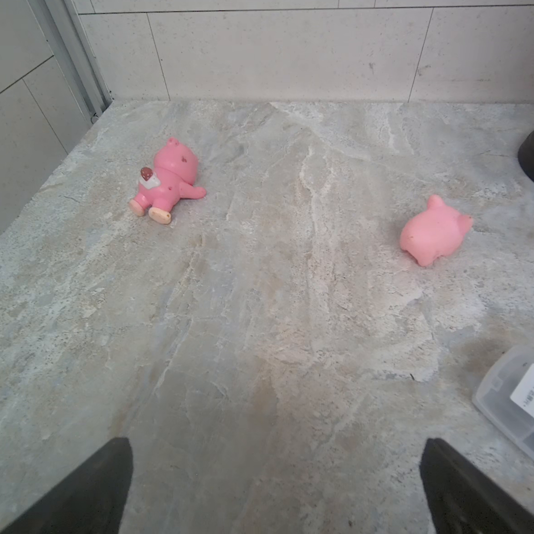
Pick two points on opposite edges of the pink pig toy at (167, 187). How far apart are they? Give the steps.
Physical span ~ 6.3 cm
Edges: (142, 216), (196, 156)
Span in the image = sqrt((196 - 142)**2 + (216 - 156)**2) = 81 px
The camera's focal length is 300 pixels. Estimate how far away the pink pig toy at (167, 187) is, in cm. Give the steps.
Distance = focal length * physical span / span in the image = 300 * 6.3 / 81 = 23.3 cm
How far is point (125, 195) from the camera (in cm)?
26.4
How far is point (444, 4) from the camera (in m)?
0.321
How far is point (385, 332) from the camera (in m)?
0.179
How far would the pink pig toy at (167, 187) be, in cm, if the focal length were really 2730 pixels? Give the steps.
Distance = focal length * physical span / span in the image = 2730 * 6.3 / 81 = 212.3 cm
